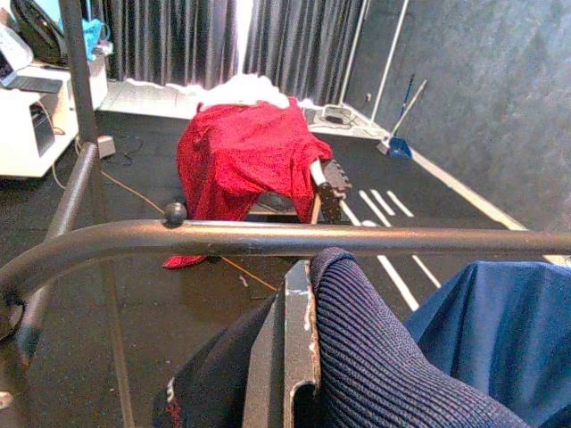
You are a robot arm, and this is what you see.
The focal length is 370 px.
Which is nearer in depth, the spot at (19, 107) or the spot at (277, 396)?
spot at (277, 396)

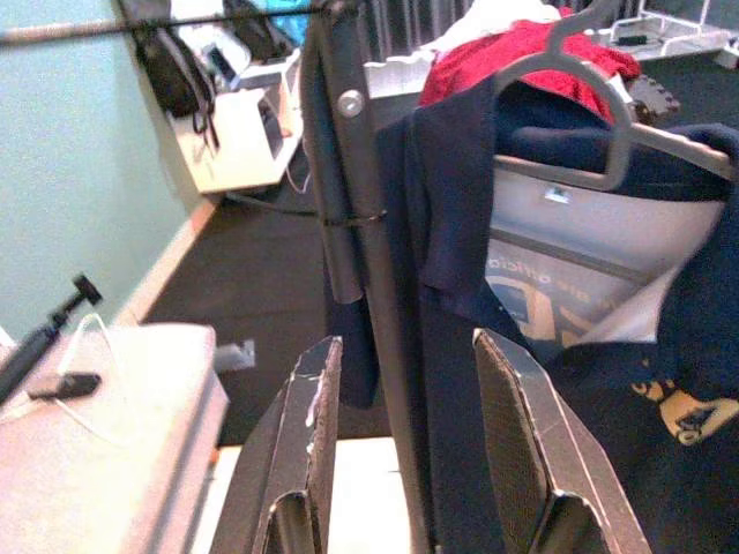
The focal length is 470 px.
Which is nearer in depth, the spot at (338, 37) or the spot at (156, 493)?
spot at (338, 37)

